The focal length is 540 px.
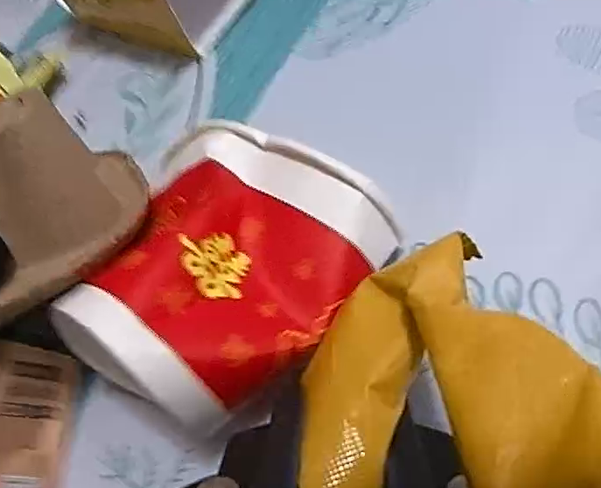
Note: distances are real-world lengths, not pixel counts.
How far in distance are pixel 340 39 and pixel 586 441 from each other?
16.7 cm

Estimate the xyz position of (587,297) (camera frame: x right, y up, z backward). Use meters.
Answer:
(0.072, -0.014, -0.121)

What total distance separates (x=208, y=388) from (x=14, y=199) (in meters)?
0.069

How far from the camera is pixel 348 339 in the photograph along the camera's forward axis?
0.104 metres

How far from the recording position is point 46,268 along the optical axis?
124 millimetres

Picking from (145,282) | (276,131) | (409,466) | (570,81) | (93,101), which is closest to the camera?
(409,466)

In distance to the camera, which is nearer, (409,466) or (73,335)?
(409,466)

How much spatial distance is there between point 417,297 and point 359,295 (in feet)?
0.051

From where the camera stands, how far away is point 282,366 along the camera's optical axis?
12.2 cm

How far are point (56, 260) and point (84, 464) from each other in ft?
0.245

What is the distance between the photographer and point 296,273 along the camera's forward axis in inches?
4.95

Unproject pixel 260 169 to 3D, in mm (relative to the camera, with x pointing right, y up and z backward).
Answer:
(-11, 19, -139)

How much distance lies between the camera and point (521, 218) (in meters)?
0.137

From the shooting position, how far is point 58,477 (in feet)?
0.506

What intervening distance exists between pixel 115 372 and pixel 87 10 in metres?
0.202

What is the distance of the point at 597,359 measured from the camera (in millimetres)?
114

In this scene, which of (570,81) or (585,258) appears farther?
(570,81)

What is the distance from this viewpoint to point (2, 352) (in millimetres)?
140

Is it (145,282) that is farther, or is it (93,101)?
(93,101)

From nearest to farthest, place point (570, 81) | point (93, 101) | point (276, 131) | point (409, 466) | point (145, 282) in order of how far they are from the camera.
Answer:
1. point (409, 466)
2. point (145, 282)
3. point (570, 81)
4. point (276, 131)
5. point (93, 101)

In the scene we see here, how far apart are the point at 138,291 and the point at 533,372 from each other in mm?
84

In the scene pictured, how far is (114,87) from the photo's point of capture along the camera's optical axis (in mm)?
232

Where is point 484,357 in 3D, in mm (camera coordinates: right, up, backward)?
(30, -19, -82)
